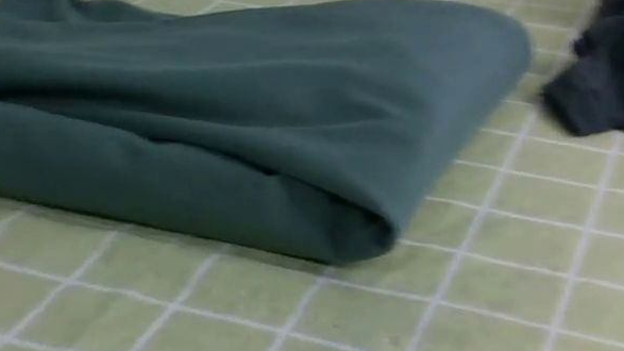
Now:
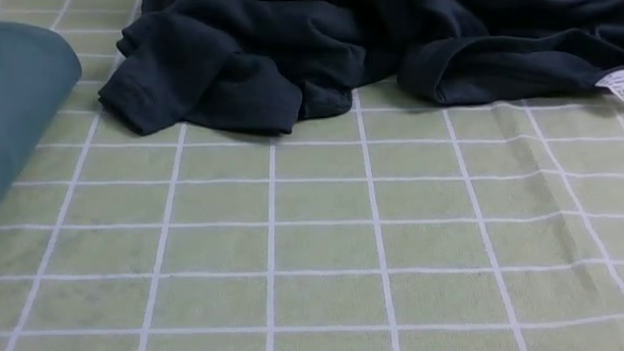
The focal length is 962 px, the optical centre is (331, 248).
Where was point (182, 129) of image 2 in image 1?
[617, 136]
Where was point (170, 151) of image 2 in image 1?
[603, 157]
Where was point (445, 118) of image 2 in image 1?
out of view
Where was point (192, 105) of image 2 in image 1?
out of view
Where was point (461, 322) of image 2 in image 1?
out of view
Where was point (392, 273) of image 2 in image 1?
out of view
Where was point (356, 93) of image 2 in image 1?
out of view
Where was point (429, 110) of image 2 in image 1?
out of view
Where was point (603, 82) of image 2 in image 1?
out of view
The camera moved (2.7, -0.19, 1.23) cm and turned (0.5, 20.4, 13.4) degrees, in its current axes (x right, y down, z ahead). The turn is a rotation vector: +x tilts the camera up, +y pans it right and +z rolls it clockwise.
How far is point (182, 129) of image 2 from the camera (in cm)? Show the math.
Match in image 1: (617, 136)
Lens distortion: small
Without the rotation = (617, 136) rotated by (-0.5, -20.4, -13.4) degrees = (238, 127)
Disparity in x = 238 - 182 = 56 px
Pixels from centre = 238 - 331 = -93 px
Depth = (focal length · move right - pixels from centre · move ahead) / disparity = (962 · 2.7 - (-93) · 1.23) / 56 = (2597.4 - (-114.39)) / 56 = 2711.79 / 56 = 48.4 cm
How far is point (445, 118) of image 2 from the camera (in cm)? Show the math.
Match in image 1: out of view, so can't triangulate
Depth by eye ≈ 49.1 cm
